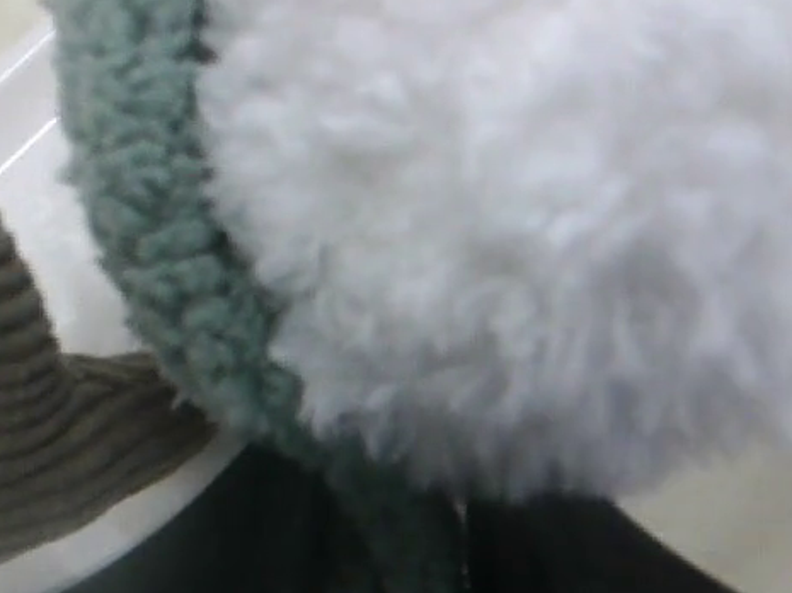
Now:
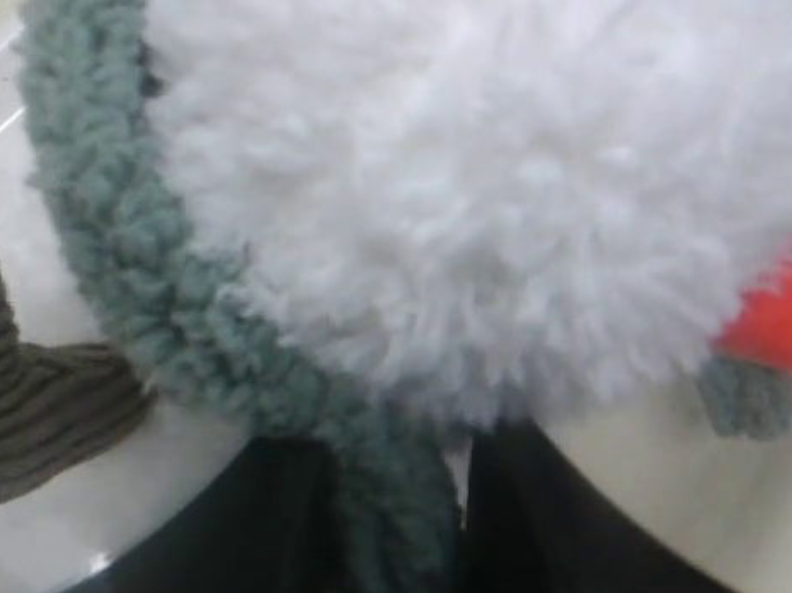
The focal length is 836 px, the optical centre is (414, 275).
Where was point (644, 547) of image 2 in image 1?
on the gripper
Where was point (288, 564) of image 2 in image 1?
on the gripper
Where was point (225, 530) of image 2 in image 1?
on the gripper
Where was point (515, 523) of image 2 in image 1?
on the gripper
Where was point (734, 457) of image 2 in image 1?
out of view
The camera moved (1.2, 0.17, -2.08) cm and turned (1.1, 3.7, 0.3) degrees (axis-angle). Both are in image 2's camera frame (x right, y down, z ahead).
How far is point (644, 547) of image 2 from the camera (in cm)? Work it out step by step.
Match in image 1: it moves with the camera, so can't triangulate
Depth by eye: about 7.8 cm
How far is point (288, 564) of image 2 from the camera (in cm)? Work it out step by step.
Match in image 1: it moves with the camera, so can't triangulate
Depth by eye: about 8.0 cm
